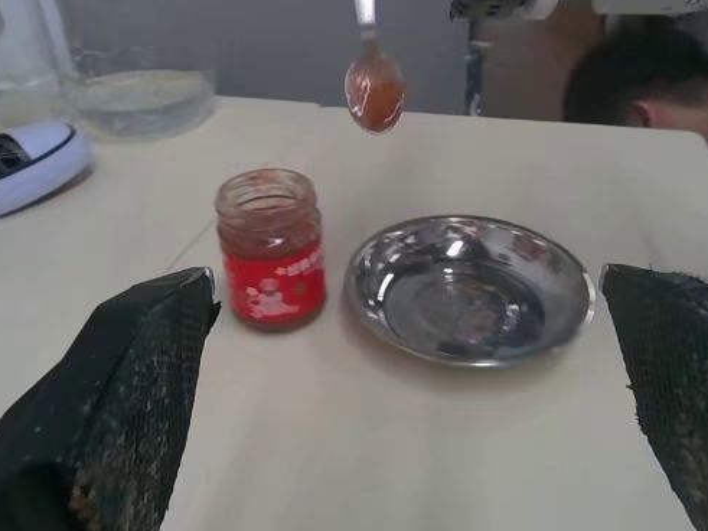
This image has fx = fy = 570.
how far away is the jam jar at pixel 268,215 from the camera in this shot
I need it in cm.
Roughly 28.6 centimeters.
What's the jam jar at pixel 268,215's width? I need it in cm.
Approximately 5.3 centimeters.
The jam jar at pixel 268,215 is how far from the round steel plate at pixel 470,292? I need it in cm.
Somewhere around 13.4 centimeters.
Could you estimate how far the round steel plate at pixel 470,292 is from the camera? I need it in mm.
342 millimeters, roughly.
